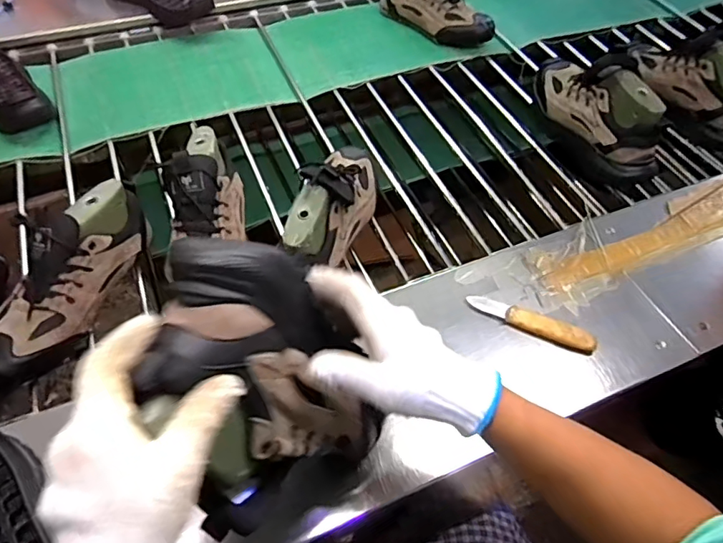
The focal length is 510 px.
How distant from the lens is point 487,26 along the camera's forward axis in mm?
1056

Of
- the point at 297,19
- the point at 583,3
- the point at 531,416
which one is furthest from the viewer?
the point at 583,3

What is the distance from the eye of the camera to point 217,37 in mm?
1087

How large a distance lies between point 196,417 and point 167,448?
0.076ft

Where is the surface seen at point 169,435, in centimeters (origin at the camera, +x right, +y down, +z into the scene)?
(-11.4, 9.7, 30.3)

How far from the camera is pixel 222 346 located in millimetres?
340

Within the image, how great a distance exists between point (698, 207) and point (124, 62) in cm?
106.5

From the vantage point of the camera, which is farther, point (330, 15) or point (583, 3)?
point (583, 3)

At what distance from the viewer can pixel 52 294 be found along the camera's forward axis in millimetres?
603

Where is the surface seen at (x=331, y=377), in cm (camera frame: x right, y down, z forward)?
(-2.2, 7.8, 37.6)

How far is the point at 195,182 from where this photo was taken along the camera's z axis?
26.26 inches

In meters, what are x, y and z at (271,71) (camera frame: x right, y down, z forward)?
(-0.182, -0.403, 1.031)

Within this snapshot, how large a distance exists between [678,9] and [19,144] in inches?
59.03

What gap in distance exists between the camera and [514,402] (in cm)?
41.5

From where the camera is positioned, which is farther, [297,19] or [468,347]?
[297,19]

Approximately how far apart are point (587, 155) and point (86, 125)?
882 mm

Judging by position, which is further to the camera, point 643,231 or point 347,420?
point 643,231

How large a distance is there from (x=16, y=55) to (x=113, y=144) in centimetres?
36.2

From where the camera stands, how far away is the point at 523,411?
0.412 metres

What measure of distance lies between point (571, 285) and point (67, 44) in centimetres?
107.3

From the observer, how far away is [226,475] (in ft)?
1.210

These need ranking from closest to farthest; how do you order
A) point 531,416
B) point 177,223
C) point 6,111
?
point 531,416
point 177,223
point 6,111

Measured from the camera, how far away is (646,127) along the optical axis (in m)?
0.796
